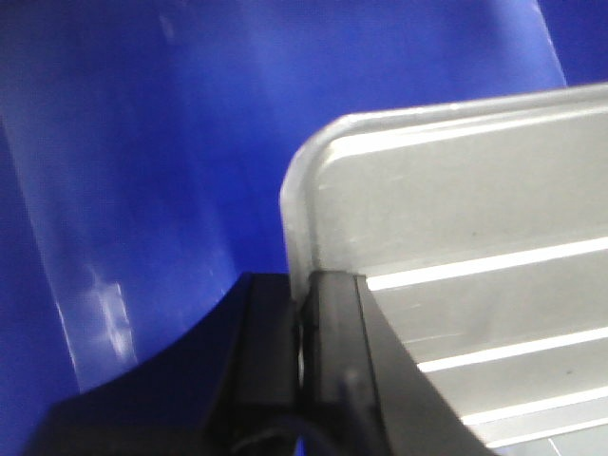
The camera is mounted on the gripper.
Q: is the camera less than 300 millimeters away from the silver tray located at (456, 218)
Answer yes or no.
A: yes
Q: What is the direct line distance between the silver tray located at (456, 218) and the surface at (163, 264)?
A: Just about 218 millimeters.
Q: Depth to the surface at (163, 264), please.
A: I'd estimate 304 millimeters.
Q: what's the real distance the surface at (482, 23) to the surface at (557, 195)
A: 247 millimeters
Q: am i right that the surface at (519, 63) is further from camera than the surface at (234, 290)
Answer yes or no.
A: yes
